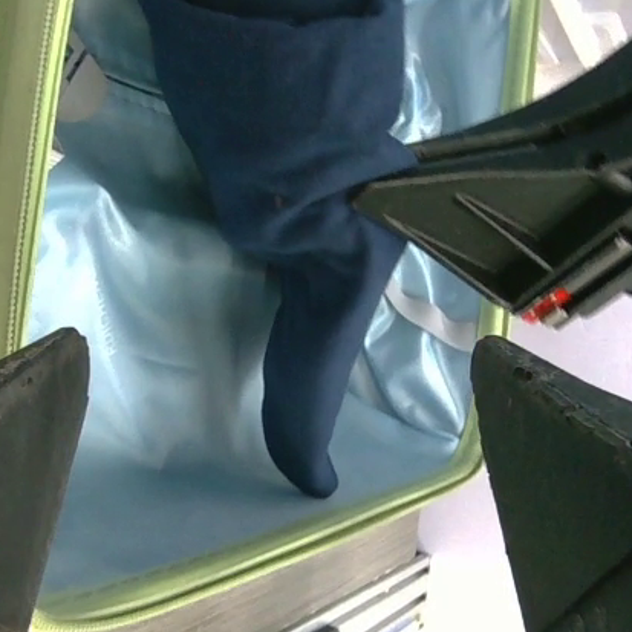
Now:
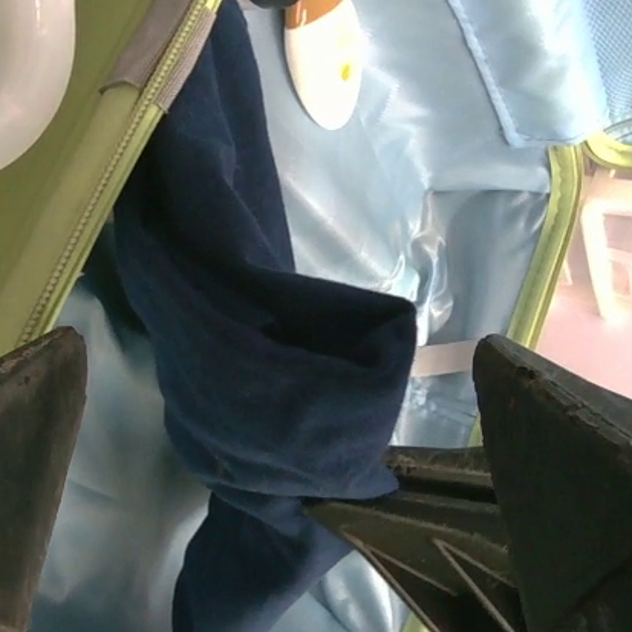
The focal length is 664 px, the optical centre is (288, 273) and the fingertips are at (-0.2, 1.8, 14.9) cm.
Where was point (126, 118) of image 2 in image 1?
out of view
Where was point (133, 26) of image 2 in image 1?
out of view
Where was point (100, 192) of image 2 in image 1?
[43, 66]
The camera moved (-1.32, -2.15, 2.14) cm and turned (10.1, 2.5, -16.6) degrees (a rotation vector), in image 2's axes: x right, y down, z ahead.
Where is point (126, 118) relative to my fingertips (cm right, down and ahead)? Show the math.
In image 1: out of view, so can't triangulate
Depth by eye ≈ 16.5 cm
Right of the camera = (x − centre x) × depth / focal length = (126 − 288) × 16.5 / 664 = -4.0 cm
Down from the camera = (y − centre y) × depth / focal length = (118 − 273) × 16.5 / 664 = -3.9 cm
From the fingertips = (right, down, depth) − fingertips = (-4.0, -3.9, 16.5) − (-0.2, 1.8, 14.9) = (-3.8, -5.7, 1.6) cm
Is that point where the fingertips would close? no
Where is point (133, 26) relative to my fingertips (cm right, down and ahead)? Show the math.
In image 1: out of view, so can't triangulate
Depth by eye ≈ 17.7 cm
Right of the camera = (x − centre x) × depth / focal length = (133 − 288) × 17.7 / 664 = -4.1 cm
Down from the camera = (y − centre y) × depth / focal length = (26 − 273) × 17.7 / 664 = -6.6 cm
From the fingertips = (right, down, depth) − fingertips = (-4.1, -6.6, 17.7) − (-0.2, 1.8, 14.9) = (-3.9, -8.4, 2.8) cm
Is that point where the fingertips would close? no
